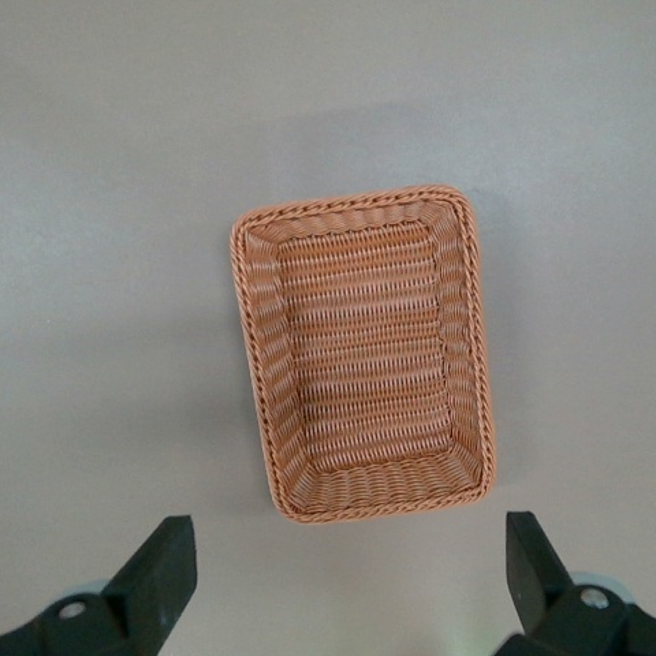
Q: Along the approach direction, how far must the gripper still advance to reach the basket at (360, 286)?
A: About 0.433 meters, forward only.
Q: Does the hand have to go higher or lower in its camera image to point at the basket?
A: It's up.
